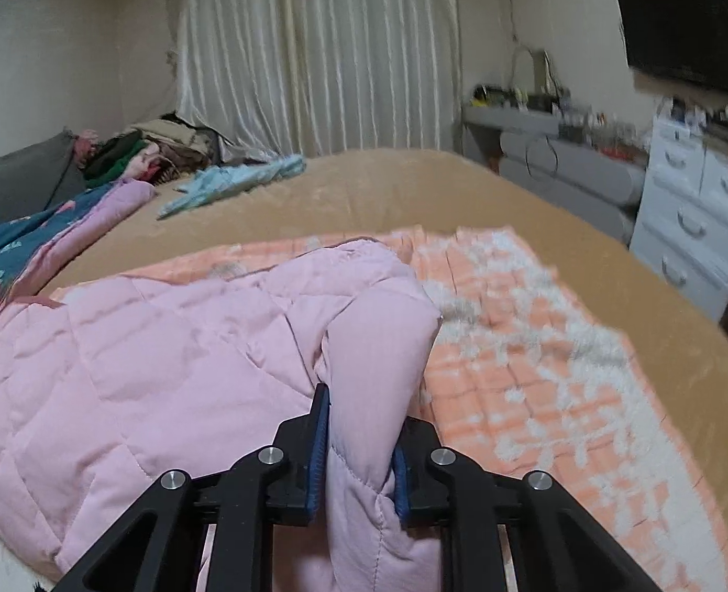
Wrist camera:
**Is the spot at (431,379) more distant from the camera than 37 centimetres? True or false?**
False.

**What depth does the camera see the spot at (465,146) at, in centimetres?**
Its depth is about 240.6 centimetres.

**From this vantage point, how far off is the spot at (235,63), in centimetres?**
It's 183.2 centimetres away.

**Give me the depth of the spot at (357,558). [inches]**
Around 2.8 inches.

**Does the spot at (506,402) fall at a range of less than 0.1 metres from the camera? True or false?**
False.

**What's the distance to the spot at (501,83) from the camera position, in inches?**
Somewhere near 84.7 inches.

